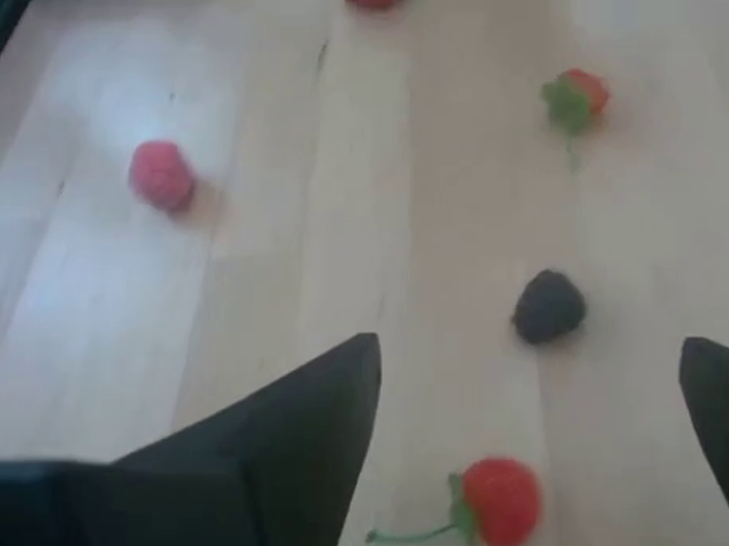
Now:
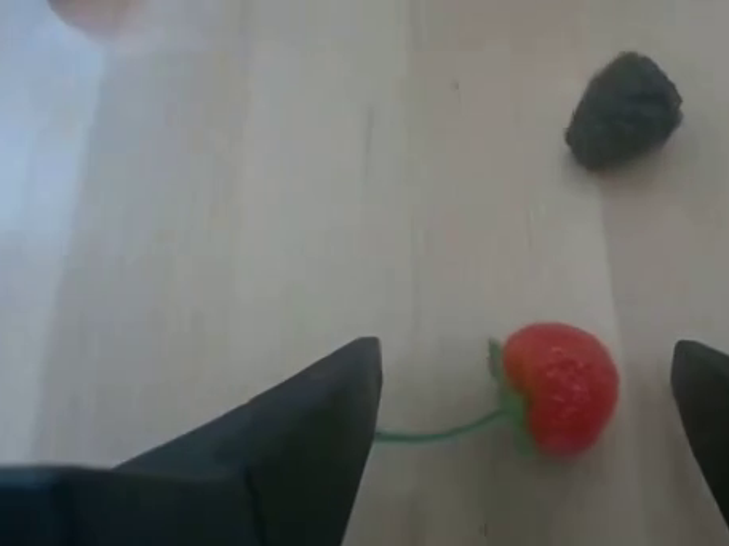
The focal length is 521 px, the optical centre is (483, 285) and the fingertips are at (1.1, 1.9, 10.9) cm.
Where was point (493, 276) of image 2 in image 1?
[457, 421]
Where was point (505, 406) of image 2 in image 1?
[458, 520]
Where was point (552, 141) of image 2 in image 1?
[501, 324]
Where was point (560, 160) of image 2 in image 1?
[507, 337]
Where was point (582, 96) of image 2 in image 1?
[522, 293]
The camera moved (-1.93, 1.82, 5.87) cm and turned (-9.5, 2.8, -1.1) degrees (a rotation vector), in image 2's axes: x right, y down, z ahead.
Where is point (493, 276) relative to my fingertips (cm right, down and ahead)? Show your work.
Match in image 1: (457, 421)
Lens distortion: small
With the camera's turn undone = (457, 421) rotated by (9.5, -2.8, 1.1) degrees = (431, 331)
Shift in x = 431 - 493 = -62 px
Pixels from centre = 431 - 483 = -52 px
Depth = (focal length * move right - pixels from centre * move ahead) / shift = (521 * (-1.93) - (-52) * 5.87) / (-62) = (-1005.53 - (-305.24)) / (-62) = -700.29 / (-62) = 11.3 cm
Right of the camera = (x - centre x) * depth / focal length = (493 - 483) * 11.3 / 521 = 0.2 cm
Down from the camera = (y - centre y) * depth / focal length = (276 - 285) * 11.3 / 521 = -0.2 cm
Offset = (right, down, depth) - fingertips = (0.2, -0.2, 11.3) - (1.1, 1.9, 10.9) = (-0.9, -2.1, 0.4) cm
If I closed now, would that point be between the fingertips? maybe
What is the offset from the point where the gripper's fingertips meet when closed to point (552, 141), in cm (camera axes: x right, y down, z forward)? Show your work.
Match in image 1: (501, 324)
Lens distortion: small
With the camera's turn undone = (501, 324) rotated by (9.5, -2.8, 1.1) degrees = (476, 237)
Shift in y = 237 - 141 = 96 px
Pixels from centre = 237 - 285 = -48 px
Depth = (focal length * move down - pixels from centre * move ahead) / shift = (521 * 1.82 - (-48) * 5.87) / 96 = (948.22 - (-281.76)) / 96 = 1229.98 / 96 = 12.8 cm
Right of the camera = (x - centre x) * depth / focal length = (552 - 483) * 12.8 / 521 = 1.7 cm
Down from the camera = (y - centre y) * depth / focal length = (141 - 285) * 12.8 / 521 = -3.5 cm
Offset = (right, down, depth) - fingertips = (1.7, -3.5, 12.8) - (1.1, 1.9, 10.9) = (0.6, -5.4, 1.9) cm
If I closed now, would that point be between the fingertips? no
